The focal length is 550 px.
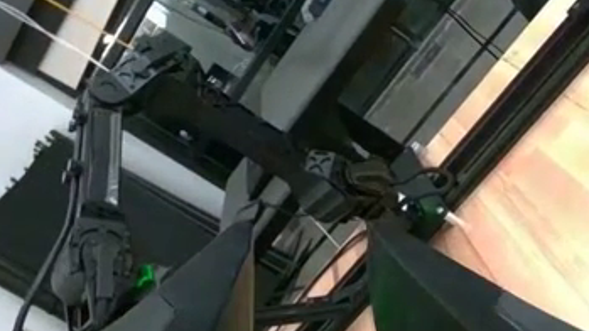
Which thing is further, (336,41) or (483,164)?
(336,41)

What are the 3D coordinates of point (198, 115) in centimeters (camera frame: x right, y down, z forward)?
(-11.5, -6.0, 64.4)

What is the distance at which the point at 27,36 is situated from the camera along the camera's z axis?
11.867 ft

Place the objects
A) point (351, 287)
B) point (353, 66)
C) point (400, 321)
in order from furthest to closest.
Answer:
1. point (353, 66)
2. point (351, 287)
3. point (400, 321)

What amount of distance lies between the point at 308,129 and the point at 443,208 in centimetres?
50.7

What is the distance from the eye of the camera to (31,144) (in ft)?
11.81

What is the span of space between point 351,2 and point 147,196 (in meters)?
2.57

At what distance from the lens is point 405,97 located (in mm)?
3568

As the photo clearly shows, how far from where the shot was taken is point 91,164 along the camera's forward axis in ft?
1.67

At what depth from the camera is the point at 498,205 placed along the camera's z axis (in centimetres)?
62.3

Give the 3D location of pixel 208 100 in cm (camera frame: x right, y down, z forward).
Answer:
(-10.3, -7.8, 64.5)

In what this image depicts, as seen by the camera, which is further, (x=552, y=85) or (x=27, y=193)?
(x=27, y=193)

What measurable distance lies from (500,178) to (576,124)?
0.332 feet

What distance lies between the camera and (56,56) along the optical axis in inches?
144.81

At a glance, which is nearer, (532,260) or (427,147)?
(532,260)

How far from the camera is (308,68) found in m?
1.30

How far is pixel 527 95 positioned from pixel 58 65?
143.29 inches

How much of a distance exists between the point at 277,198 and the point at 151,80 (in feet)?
2.05

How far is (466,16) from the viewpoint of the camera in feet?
11.37

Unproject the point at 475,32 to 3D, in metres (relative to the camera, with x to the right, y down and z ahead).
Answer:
(1.028, -0.760, 3.160)

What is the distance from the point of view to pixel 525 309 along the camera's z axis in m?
0.07

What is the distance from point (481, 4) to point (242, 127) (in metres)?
3.10

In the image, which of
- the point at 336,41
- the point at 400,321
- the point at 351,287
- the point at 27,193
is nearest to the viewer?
the point at 400,321
